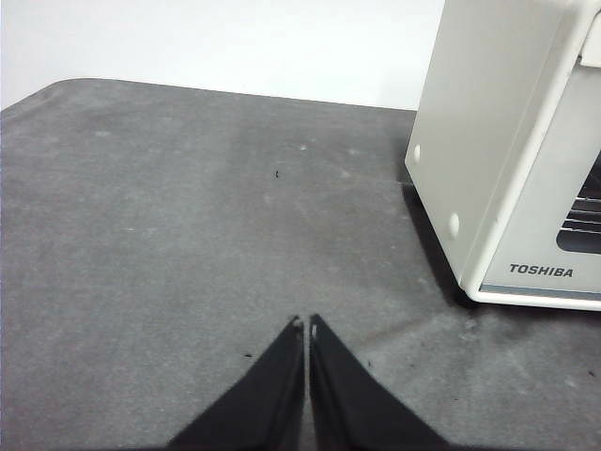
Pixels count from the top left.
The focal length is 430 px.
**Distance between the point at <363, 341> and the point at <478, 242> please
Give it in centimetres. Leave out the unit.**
9.6

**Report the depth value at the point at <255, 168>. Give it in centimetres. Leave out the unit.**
47.3

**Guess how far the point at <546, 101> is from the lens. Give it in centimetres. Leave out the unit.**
20.9

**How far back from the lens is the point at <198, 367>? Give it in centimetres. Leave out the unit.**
24.8

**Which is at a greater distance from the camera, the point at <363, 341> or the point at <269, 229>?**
point at <269, 229>

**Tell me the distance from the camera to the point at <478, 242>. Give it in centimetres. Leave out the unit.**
26.7

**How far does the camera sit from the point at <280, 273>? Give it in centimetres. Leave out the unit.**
32.6

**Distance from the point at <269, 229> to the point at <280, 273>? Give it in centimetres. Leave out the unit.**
6.0

